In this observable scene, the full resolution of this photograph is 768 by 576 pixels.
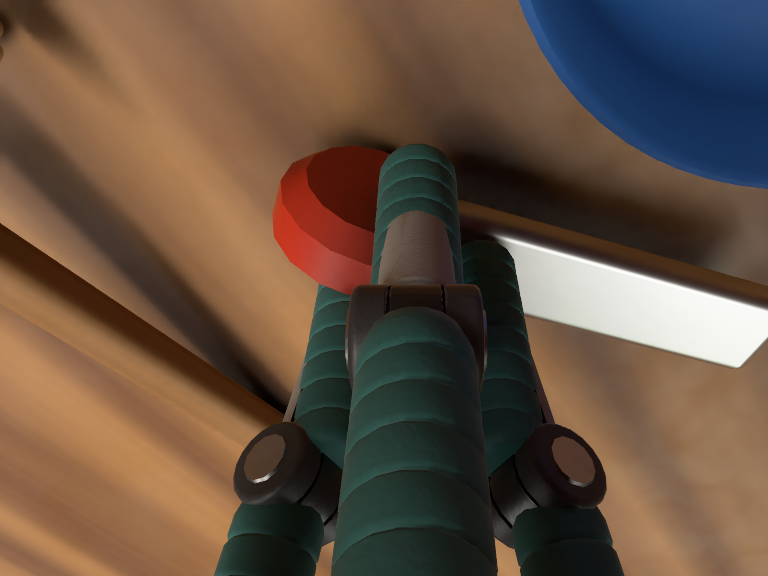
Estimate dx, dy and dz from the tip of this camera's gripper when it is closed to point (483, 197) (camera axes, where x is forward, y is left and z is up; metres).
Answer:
(0.029, -0.016, 0.018)

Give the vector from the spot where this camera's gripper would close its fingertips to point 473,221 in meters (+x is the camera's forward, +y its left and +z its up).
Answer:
(0.008, -0.011, 0.010)

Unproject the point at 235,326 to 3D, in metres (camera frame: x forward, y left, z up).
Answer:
(0.191, 0.039, -0.010)

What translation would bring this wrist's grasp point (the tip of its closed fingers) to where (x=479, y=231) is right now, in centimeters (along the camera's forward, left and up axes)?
(0.9, -1.3, 0.8)

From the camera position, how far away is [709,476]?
0.229m

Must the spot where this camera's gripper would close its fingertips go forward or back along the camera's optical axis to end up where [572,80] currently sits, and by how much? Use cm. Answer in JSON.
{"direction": "back", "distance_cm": 2.9}

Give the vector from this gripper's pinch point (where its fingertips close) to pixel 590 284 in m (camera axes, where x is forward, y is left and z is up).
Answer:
(0.017, -0.037, -0.002)

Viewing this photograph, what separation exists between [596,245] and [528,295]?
0.057 ft

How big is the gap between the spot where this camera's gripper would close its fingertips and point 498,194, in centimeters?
3.9

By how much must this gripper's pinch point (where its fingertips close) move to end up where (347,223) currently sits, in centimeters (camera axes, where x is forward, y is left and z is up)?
(-0.8, 1.3, 0.9)

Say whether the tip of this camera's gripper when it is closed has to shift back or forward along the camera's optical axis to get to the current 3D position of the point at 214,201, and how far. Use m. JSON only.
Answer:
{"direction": "forward", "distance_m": 0.031}

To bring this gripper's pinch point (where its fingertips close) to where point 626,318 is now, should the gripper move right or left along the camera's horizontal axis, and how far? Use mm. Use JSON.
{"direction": "right", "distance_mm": 46}

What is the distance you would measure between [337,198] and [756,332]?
97mm

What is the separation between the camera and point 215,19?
13.6 cm

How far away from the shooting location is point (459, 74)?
0.142m

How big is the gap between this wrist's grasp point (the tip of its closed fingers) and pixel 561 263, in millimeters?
33

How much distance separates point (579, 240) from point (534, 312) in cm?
1.9

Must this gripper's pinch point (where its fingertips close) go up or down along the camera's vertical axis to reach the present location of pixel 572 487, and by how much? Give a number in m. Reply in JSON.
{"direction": "down", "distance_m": 0.031}

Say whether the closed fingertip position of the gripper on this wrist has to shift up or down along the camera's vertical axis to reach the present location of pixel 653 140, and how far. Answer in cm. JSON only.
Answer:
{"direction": "up", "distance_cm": 2.0}

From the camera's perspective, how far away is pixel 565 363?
196 mm
